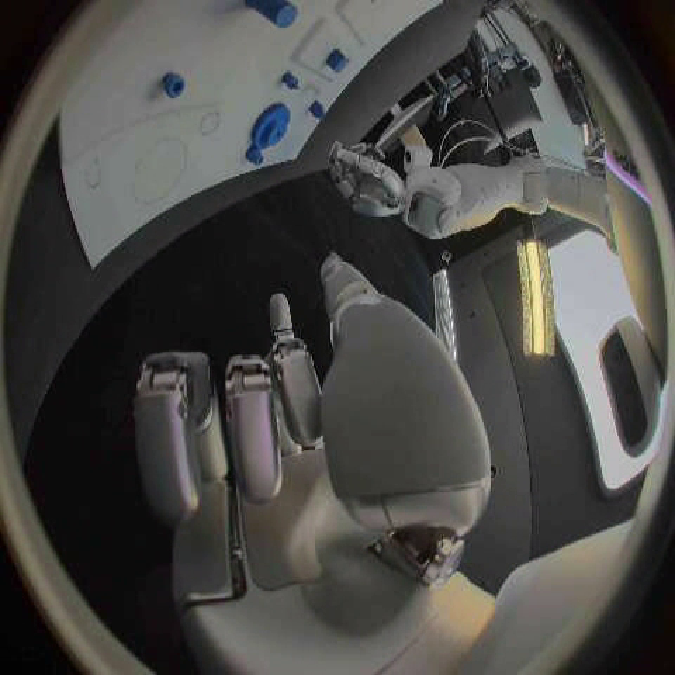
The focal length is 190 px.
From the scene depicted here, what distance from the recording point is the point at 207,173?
0.174m

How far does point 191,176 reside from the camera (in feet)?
0.505

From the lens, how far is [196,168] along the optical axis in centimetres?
15.0

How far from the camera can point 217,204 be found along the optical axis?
262 mm

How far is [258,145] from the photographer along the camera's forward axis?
0.639 ft

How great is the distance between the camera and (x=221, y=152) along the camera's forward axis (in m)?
0.165

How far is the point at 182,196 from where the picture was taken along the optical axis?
0.163 meters

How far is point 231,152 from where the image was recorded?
0.589ft

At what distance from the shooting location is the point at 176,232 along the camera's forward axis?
0.212 m
